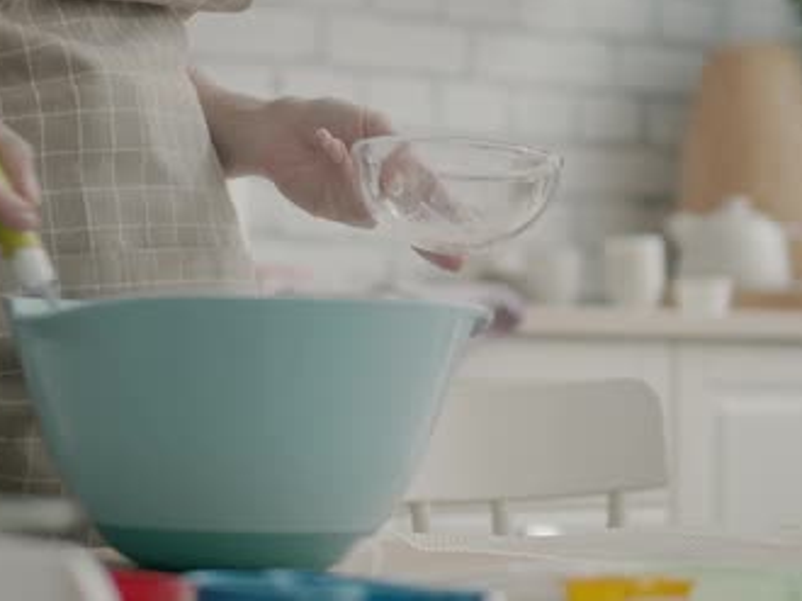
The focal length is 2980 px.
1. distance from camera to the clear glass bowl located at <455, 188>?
In this image, the depth of the clear glass bowl located at <455, 188> is roughly 1.71 metres.
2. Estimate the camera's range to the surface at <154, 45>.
The camera sees the surface at <154, 45> at a depth of 1.88 metres.
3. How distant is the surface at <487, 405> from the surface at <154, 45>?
The direct distance between the surface at <154, 45> and the surface at <487, 405> works out to 0.64 metres.
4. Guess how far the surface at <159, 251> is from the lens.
The distance between the lens and the surface at <159, 251> is 1.81 metres.
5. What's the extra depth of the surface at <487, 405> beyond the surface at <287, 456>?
Compared with the surface at <287, 456>, the surface at <487, 405> is farther from the lens by 0.95 metres.
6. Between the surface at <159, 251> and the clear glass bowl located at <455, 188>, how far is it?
A string stretched from the clear glass bowl located at <455, 188> to the surface at <159, 251> would measure 0.20 metres.
